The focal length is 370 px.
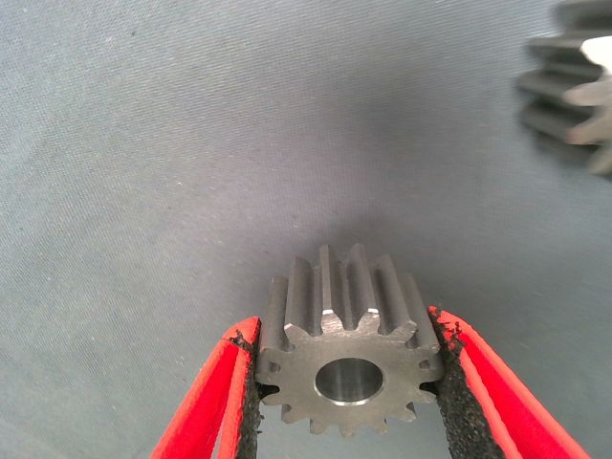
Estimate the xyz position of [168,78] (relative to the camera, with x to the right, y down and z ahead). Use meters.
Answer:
(-0.045, -0.045, 0.114)

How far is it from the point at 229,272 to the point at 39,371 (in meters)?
0.120

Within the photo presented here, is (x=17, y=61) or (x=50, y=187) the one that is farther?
(x=50, y=187)

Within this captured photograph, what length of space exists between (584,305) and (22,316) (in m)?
0.239

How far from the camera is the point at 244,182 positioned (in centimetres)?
12.8

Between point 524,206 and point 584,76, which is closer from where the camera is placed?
point 584,76

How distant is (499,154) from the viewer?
0.118m

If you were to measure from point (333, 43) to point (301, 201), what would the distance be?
51mm

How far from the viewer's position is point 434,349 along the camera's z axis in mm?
75

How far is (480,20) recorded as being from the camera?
0.334 ft

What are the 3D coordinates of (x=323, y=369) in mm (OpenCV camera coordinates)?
(3, 34, 87)

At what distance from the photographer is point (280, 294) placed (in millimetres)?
88

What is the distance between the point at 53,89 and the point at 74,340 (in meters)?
0.114

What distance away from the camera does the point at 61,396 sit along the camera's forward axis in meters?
0.187

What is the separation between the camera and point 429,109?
0.373 feet

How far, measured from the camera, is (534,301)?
0.143m

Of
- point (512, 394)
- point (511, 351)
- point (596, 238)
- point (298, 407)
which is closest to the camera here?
point (512, 394)
